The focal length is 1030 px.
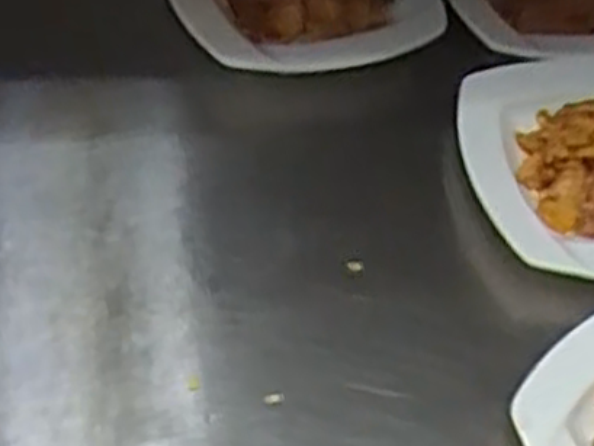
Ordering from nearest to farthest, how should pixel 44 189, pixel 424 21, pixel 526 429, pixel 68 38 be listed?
1. pixel 526 429
2. pixel 44 189
3. pixel 424 21
4. pixel 68 38

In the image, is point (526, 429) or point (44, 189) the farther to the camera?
point (44, 189)

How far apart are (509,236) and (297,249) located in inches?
5.37

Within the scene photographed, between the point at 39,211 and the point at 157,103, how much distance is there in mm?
115

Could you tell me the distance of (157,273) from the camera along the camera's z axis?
25.08 inches

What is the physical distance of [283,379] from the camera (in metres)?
0.610

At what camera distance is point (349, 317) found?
0.640m

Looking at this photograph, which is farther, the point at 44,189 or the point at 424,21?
the point at 424,21

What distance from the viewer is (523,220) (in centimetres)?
66.5

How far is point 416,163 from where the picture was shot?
2.255ft

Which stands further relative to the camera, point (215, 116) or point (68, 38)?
point (68, 38)

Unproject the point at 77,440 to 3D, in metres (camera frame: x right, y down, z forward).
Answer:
(-0.119, 0.119, 0.569)

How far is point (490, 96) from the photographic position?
28.27 inches

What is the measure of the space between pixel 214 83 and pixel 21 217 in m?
0.160

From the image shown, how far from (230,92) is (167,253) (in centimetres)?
13.2

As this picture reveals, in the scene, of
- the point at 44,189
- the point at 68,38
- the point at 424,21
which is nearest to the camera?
the point at 44,189

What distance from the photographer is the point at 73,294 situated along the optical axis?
0.615 m

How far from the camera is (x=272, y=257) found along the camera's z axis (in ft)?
2.131

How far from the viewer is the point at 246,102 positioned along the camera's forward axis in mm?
720

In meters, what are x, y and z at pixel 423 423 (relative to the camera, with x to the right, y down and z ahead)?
(0.075, 0.120, 0.607)

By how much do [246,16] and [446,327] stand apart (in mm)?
266

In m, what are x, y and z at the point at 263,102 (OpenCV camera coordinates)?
(-0.022, -0.082, 0.726)

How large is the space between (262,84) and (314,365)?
21.1cm
